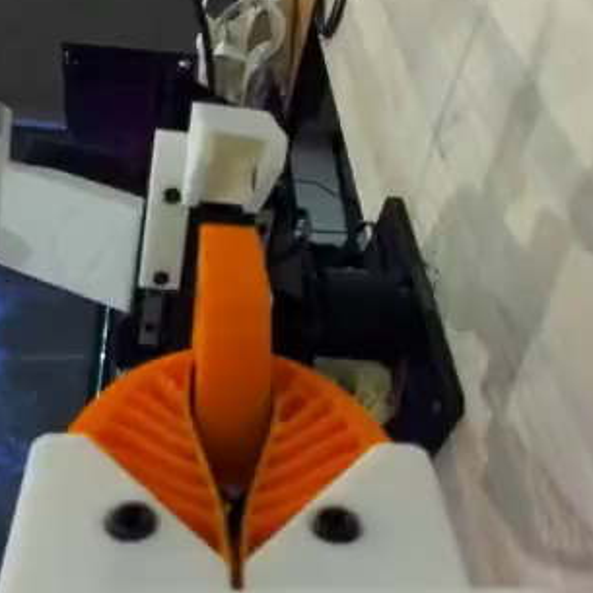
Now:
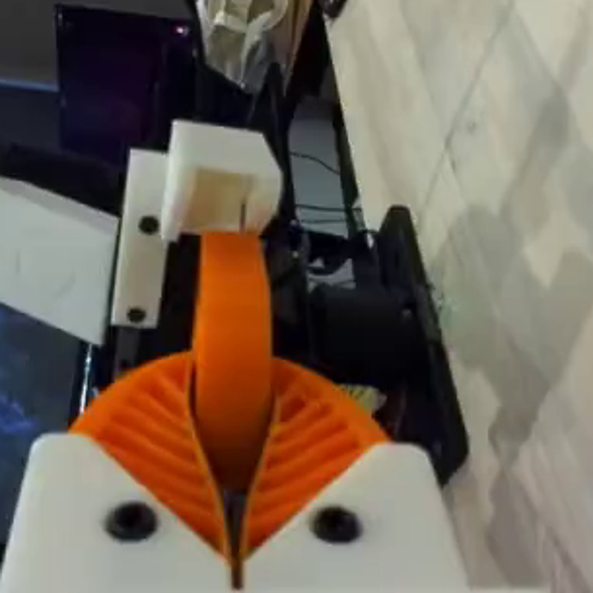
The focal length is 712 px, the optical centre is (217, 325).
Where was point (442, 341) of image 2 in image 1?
[437, 311]
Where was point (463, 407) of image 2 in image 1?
[459, 369]
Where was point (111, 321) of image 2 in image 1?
[139, 285]
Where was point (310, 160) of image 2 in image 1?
[312, 184]
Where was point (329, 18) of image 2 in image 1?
[324, 38]
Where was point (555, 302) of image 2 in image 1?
[533, 259]
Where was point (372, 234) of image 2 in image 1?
[370, 225]
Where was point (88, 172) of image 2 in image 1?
[114, 163]
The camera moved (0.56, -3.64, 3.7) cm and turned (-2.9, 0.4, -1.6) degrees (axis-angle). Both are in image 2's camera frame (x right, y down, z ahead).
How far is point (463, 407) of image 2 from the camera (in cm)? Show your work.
In image 1: (459, 369)
Lens distortion: small
Without the rotation = (459, 369) rotated by (2.9, -0.4, 1.6) degrees = (452, 339)
Disparity in y = 339 - 407 = -68 px
Pixels from centre = 339 - 325 = 14 px
Depth = (focal length * move down - pixels from centre * move ahead) / disparity = (712 * (-3.64) - 14 * 3.7) / (-68) = (-2591.68 - 51.8) / (-68) = -2643.48 / (-68) = 38.9 cm
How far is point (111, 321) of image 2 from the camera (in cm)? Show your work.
In image 1: (139, 285)
Lens distortion: small
Without the rotation = (139, 285) rotated by (2.9, -0.4, 1.6) degrees = (135, 246)
Disparity in y = 246 - 321 = -75 px
Pixels from centre = 246 - 325 = -79 px
Depth = (focal length * move down - pixels from centre * move ahead) / disparity = (712 * (-3.64) - (-79) * 3.7) / (-75) = (-2591.68 - (-292.3)) / (-75) = -2299.38 / (-75) = 30.7 cm
